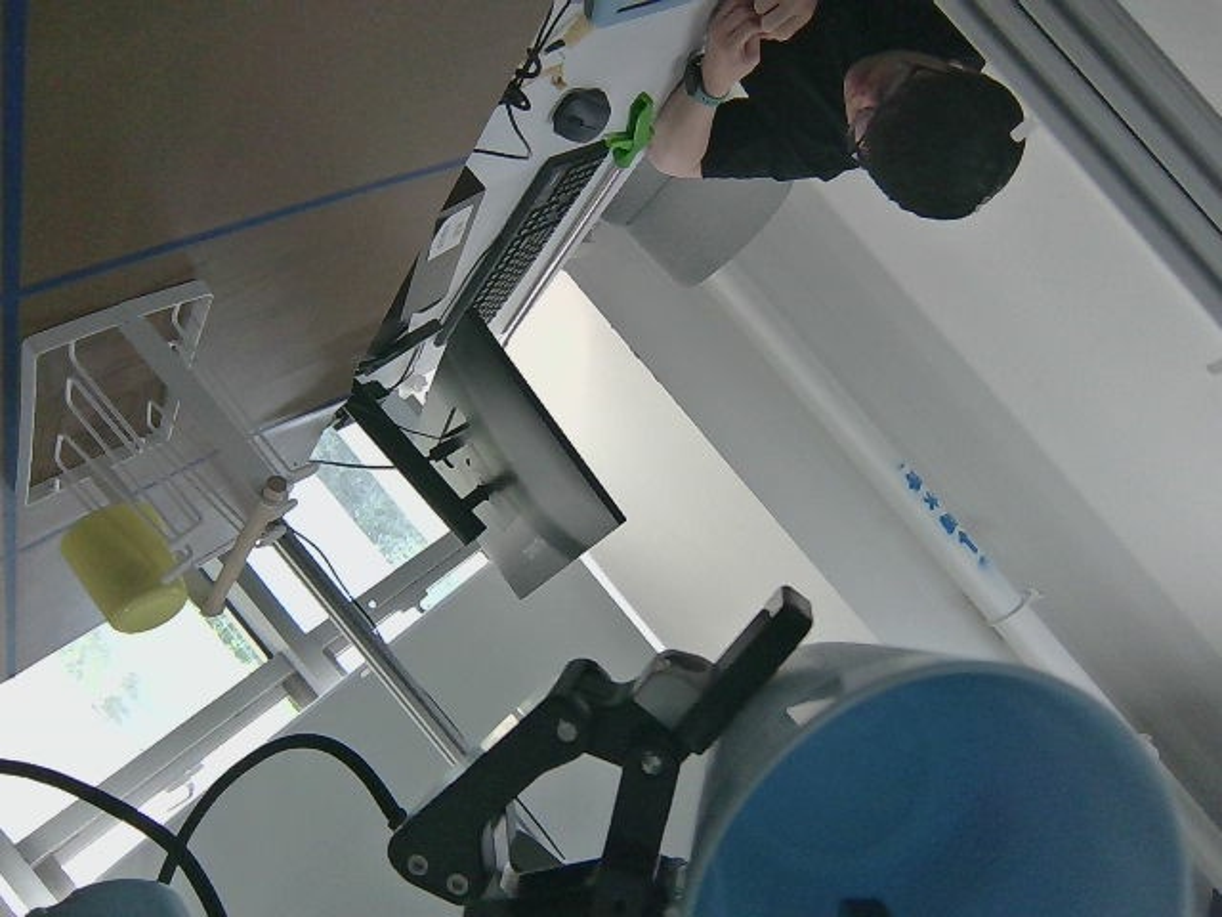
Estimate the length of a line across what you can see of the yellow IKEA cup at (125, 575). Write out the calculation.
Actual size ~ 9.8 cm
Endpoints: (99, 511), (148, 629)
Apparent size = sqrt((148 - 99)**2 + (629 - 511)**2) = 128 px
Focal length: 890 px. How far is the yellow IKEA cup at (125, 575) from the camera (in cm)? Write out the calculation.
Distance = focal length * actual size / apparent size = 890 * 9.8 / 128 = 68.1 cm
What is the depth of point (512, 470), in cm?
117.5
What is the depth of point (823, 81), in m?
1.334
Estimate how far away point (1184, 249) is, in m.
0.491
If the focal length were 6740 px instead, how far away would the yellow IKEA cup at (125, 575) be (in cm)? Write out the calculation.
Distance = focal length * actual size / apparent size = 6740 * 9.8 / 128 = 516.0 cm
